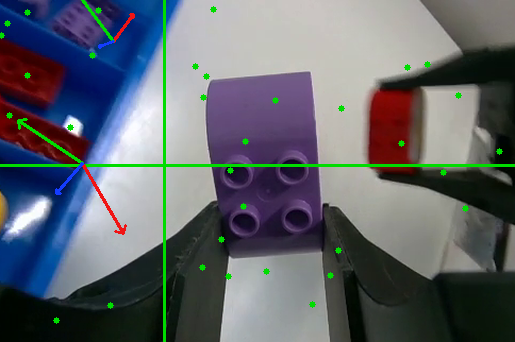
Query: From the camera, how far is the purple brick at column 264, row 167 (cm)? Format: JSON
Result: {"answer_cm": 13.3}
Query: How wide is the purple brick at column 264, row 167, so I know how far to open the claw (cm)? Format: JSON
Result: {"answer_cm": 3.4}
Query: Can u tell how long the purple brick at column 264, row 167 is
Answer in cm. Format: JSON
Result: {"answer_cm": 6.0}
